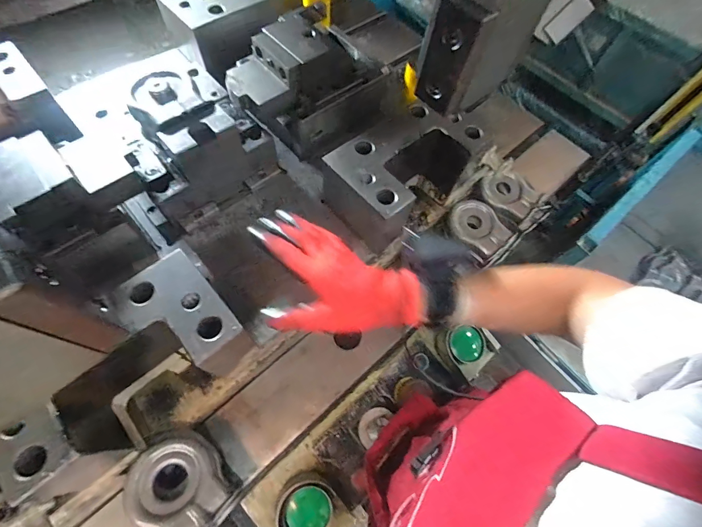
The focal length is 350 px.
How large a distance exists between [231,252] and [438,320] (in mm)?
338

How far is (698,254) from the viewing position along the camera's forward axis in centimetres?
100.8

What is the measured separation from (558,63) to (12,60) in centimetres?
153.0

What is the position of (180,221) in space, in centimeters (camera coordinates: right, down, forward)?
(-25.8, -6.3, 52.4)

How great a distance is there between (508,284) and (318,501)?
447mm

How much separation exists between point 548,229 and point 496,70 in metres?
0.764

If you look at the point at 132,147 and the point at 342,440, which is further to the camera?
the point at 342,440

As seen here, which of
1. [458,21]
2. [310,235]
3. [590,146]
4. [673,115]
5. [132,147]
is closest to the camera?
[458,21]

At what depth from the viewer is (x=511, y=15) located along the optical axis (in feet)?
4.283

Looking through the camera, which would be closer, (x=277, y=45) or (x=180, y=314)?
(x=180, y=314)

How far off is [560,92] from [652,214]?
0.571 m

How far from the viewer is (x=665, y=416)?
0.199 meters

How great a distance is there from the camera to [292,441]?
53.5 cm

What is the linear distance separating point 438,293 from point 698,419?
0.649 feet

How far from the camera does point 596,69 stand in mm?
1211

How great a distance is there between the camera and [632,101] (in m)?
1.157

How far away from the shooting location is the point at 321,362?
0.592m

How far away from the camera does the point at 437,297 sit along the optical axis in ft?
1.141

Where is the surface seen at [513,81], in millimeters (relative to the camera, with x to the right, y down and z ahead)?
(719, -804, 1533)

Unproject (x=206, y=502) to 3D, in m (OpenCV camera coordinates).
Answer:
(-0.174, 0.286, 0.415)

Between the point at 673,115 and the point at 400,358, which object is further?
the point at 673,115

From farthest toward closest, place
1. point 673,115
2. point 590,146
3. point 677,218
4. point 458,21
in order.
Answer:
point 590,146 > point 677,218 > point 673,115 > point 458,21

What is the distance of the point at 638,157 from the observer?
1.334 meters
